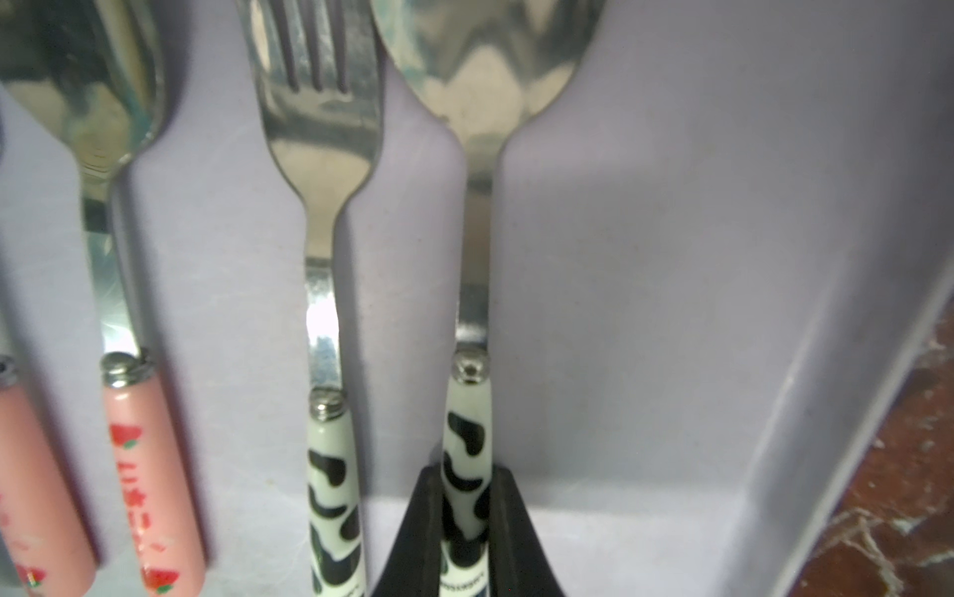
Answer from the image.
how much sideways and how much vertical for the gripper to target the tray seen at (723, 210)
[1] left by 5.1 centimetres, then down by 7.2 centimetres
[2] right by 5.1 centimetres, then up by 7.2 centimetres
[3] left by 5.1 centimetres, then up by 7.2 centimetres
[4] right by 5.1 centimetres, then down by 7.2 centimetres
2
What's the distance to the tray from the camera position?
[1] 6.8 centimetres
[2] 3.1 centimetres
1
